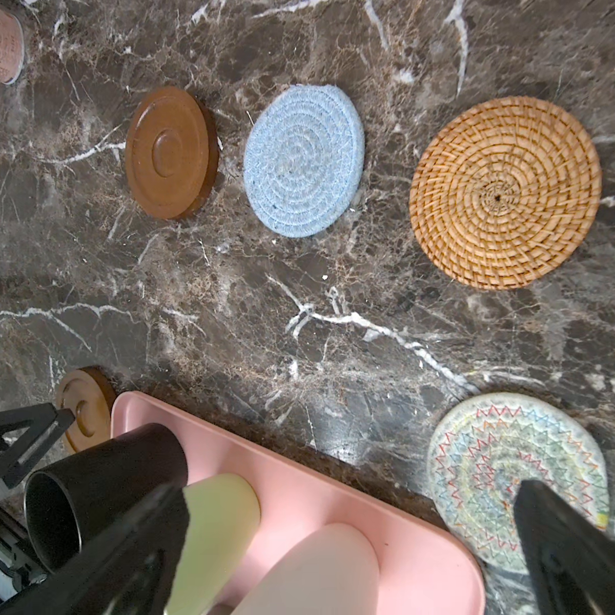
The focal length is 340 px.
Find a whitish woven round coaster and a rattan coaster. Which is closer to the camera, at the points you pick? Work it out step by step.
Whitish woven round coaster: pixel (305, 146), depth ≈ 26.1 cm
Rattan coaster: pixel (507, 178), depth ≈ 20.8 cm
Comparison: 20.8 < 26.1
Answer: rattan coaster
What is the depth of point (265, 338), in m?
0.295
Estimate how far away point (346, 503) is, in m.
0.269
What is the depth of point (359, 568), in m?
0.238
